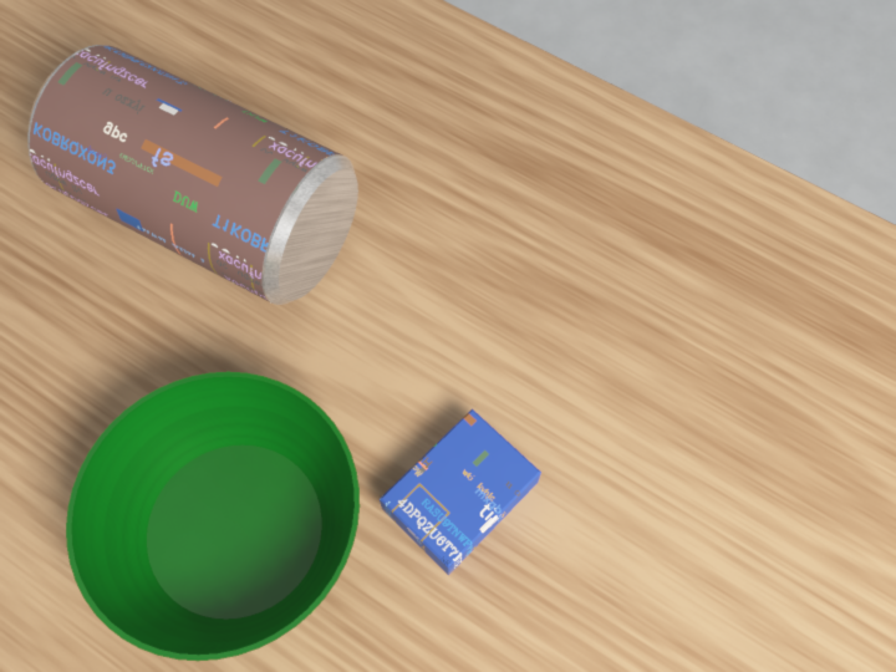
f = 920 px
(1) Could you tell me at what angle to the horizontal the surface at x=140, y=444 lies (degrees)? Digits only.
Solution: 65
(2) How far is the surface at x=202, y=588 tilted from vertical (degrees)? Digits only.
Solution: 90
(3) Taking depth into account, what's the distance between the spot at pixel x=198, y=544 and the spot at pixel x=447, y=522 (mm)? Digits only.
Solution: 96
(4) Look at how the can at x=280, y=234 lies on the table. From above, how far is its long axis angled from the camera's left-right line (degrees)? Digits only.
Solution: 29
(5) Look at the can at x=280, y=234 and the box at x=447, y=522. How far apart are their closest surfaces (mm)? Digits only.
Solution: 84
